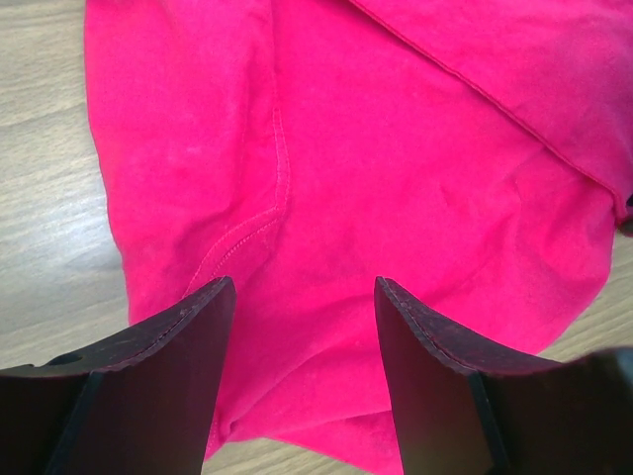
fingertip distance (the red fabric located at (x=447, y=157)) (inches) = 5.9
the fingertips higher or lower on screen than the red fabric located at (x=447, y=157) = lower
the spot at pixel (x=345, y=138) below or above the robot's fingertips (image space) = above
